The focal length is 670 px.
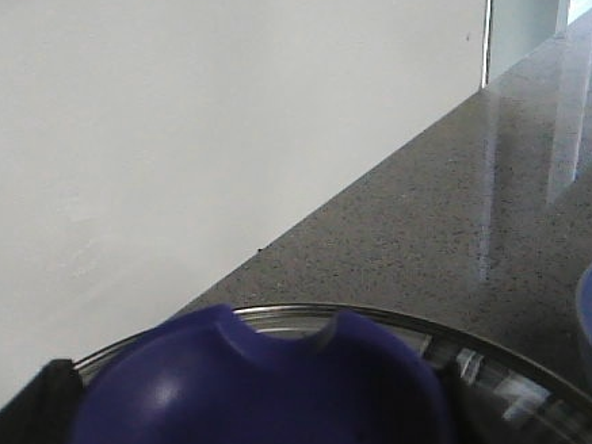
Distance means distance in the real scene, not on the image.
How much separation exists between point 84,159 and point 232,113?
0.381ft

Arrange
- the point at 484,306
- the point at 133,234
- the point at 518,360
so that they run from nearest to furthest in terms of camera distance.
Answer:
1. the point at 518,360
2. the point at 133,234
3. the point at 484,306

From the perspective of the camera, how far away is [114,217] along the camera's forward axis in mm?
386

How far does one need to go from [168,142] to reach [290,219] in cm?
15.6

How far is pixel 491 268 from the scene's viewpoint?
471 millimetres

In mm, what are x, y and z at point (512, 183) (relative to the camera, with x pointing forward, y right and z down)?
(563, 177, -32)

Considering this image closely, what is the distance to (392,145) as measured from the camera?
62.1 centimetres

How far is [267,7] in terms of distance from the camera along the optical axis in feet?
1.431

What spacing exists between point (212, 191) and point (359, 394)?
0.357 meters

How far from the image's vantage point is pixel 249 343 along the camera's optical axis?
0.106 meters

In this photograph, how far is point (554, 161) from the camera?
0.588m

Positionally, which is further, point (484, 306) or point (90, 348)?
point (484, 306)

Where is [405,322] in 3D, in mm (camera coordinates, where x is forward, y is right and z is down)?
(197, 32, 29)

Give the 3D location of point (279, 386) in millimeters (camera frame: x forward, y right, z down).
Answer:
(102, -3, 25)

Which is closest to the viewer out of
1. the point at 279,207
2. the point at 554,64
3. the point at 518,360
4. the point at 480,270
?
the point at 518,360

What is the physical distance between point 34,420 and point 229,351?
3.1 centimetres

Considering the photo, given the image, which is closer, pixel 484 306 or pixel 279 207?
pixel 484 306

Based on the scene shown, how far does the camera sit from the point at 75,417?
0.093m

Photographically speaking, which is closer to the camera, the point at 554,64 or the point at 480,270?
the point at 480,270

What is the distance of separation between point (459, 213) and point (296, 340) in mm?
445

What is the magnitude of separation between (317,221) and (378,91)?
0.127 metres

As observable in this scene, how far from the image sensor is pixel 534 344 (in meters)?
0.406

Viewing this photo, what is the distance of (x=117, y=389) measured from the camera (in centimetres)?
9.8
